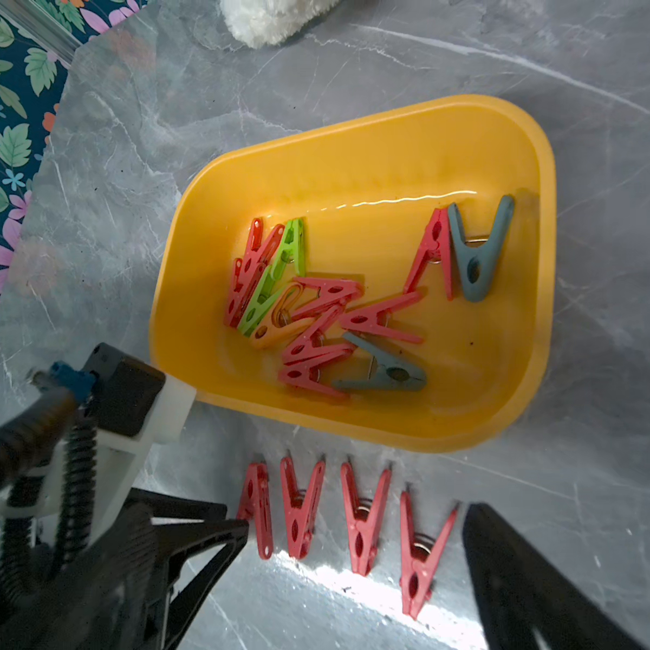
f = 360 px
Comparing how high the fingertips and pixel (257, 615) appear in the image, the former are higher.
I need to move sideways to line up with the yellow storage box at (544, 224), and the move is 10.1 cm right.
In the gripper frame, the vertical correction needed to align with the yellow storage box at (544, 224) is 5.3 cm up.
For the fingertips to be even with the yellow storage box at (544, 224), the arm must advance 8.9 cm.
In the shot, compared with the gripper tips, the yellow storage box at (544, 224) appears higher.
